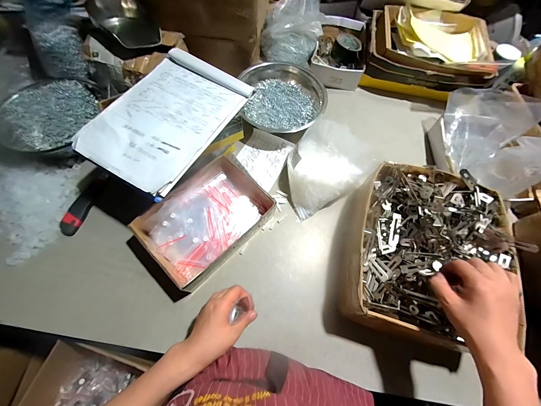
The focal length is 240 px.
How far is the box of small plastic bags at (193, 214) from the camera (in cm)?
51.6
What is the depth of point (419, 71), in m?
0.656
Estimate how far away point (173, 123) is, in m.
0.462
